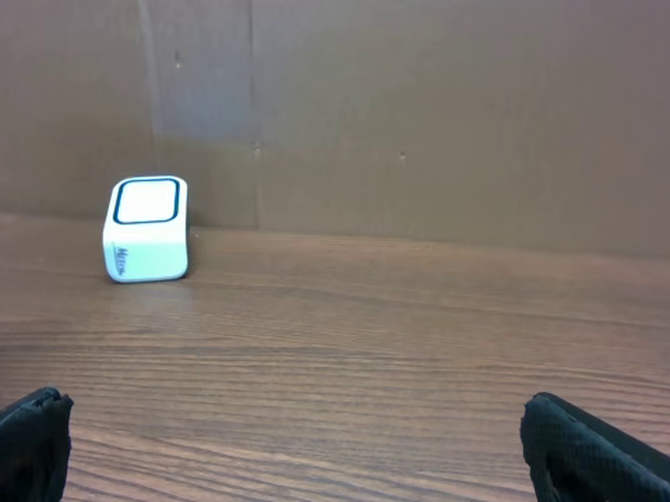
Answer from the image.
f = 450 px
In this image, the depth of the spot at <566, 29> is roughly 512 millimetres.
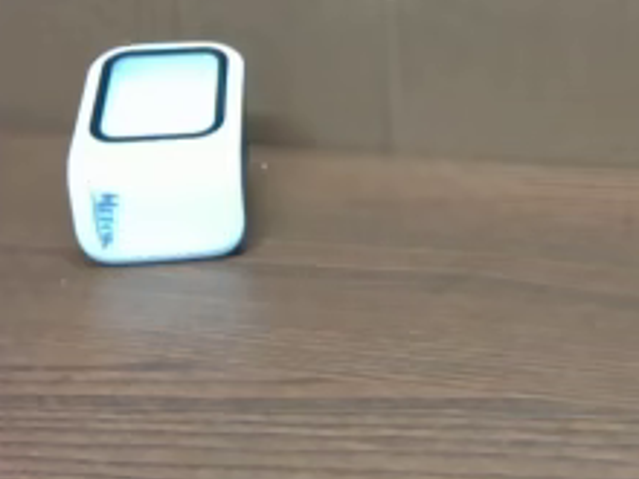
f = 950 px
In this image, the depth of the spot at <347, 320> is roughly 477 millimetres.
